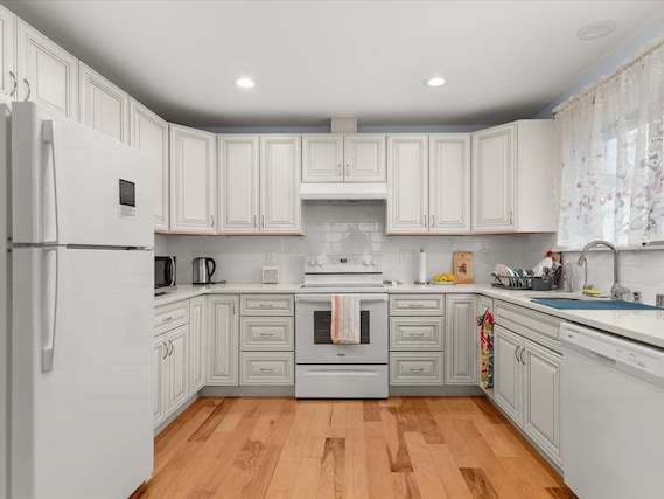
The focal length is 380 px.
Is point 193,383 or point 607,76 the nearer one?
point 607,76

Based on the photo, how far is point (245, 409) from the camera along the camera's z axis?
3.05m

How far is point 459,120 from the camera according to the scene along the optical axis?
12.1 ft

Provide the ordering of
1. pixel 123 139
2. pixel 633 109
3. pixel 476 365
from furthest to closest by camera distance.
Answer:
pixel 476 365, pixel 123 139, pixel 633 109

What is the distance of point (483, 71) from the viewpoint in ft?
8.77

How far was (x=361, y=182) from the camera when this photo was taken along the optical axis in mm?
3576

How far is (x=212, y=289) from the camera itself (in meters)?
3.32

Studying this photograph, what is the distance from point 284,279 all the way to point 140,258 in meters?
2.06

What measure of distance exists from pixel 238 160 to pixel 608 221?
303 centimetres

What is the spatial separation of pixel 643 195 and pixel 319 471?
240 centimetres

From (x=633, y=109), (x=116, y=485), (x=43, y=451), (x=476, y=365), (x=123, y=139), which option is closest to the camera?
(x=43, y=451)

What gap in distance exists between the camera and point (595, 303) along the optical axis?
7.03 ft

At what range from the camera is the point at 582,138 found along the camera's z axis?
9.01 feet

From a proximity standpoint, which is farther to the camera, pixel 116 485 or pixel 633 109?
pixel 633 109

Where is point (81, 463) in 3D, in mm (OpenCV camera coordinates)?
(-985, 840, 1535)

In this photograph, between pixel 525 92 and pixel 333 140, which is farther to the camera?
pixel 333 140

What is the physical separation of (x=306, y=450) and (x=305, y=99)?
262 centimetres

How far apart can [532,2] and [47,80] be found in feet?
8.31

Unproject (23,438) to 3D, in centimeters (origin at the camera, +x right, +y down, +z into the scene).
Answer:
(-106, 65, 136)

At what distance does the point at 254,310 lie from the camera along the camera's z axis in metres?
3.32

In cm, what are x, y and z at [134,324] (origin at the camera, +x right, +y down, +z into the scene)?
(-95, 36, 187)

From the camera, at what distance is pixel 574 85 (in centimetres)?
288

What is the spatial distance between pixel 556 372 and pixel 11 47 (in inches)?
122
